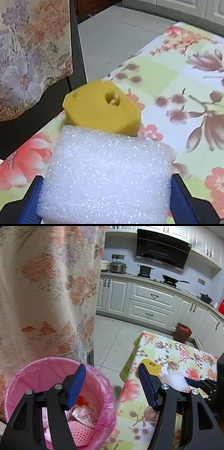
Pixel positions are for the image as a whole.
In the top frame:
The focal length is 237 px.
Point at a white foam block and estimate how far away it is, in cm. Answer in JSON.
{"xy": [109, 187], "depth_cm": 10.7}
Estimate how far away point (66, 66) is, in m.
0.578
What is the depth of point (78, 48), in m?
0.610
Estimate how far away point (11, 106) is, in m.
0.444
